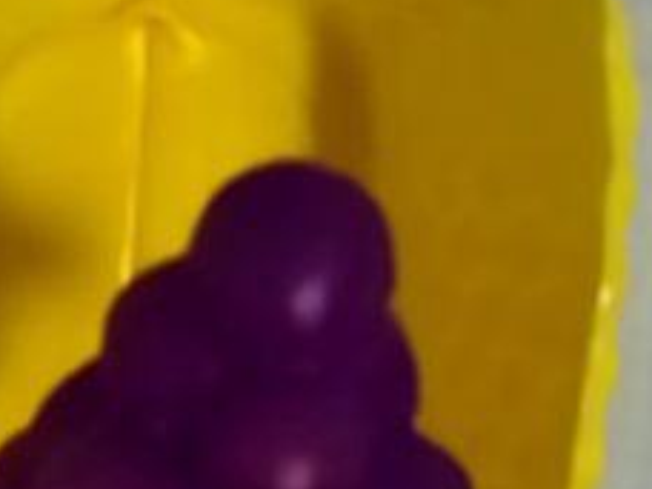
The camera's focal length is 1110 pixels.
**Question:** How far off is point [536, 72] from whoever took this picture?
**Answer:** Approximately 9.2 in

**Question:** Which one is closer to the lens, point [544, 87] or point [144, 104], in this image?
**Answer:** Point [544, 87]

**Question:** Estimate the distance from the camera to point [301, 104].
**Answer:** Approximately 12.1 in

**Question:** Depth reading at point [547, 24]?
**Answer:** Approximately 8.8 in

**Question:** Compute the norm of the vector from point [547, 24] to point [187, 70].
**Answer:** Approximately 4.4 in

